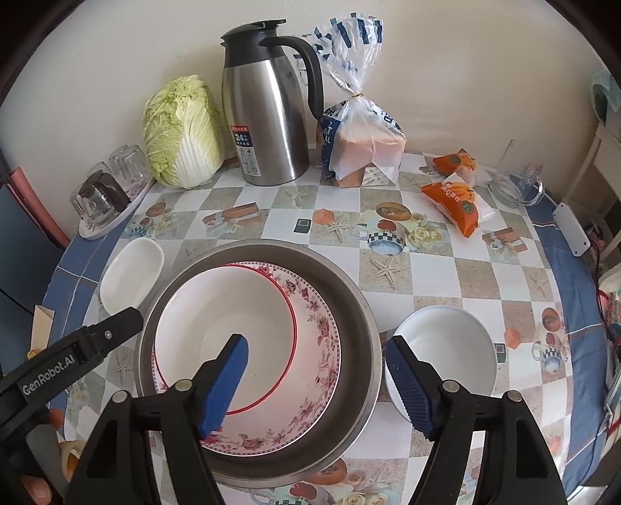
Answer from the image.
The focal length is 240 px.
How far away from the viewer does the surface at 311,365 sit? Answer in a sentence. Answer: The surface at 311,365 is at a depth of 20.1 centimeters.
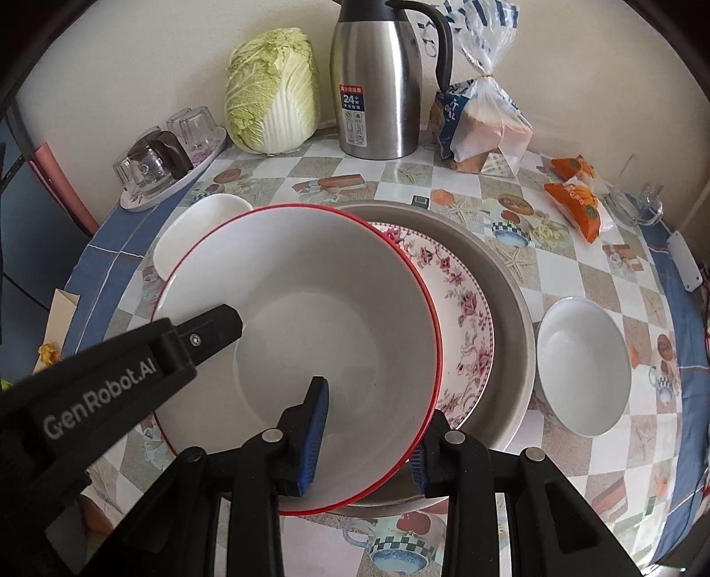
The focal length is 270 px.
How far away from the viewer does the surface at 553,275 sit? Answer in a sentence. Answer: The surface at 553,275 is at a depth of 24.6 centimeters.
